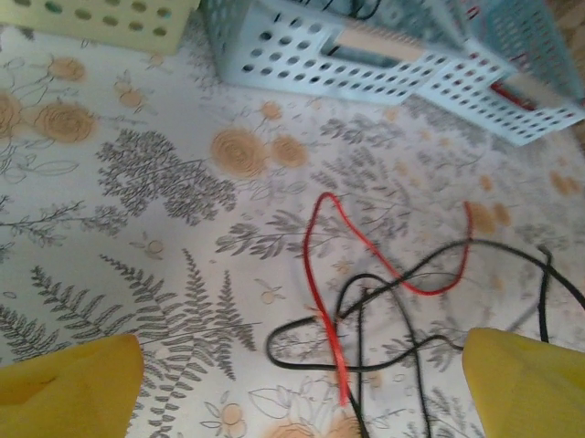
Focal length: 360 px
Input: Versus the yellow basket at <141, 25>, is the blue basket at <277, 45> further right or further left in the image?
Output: Right.
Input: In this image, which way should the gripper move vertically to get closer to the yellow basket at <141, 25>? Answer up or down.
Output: Up.
